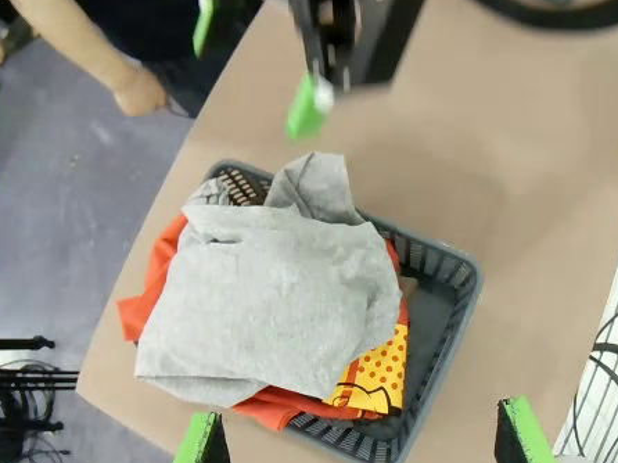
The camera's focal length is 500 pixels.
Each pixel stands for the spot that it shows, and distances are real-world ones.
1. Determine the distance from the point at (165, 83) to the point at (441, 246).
Approximately 28.5 in
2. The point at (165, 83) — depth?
Approximately 37.8 in
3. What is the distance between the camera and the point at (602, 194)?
Approximately 22.0 in
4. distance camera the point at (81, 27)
Approximately 26.3 in
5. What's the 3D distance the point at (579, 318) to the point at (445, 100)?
Approximately 12.8 in
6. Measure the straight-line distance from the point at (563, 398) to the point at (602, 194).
Approximately 10.2 in
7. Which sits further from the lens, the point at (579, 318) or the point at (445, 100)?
The point at (445, 100)
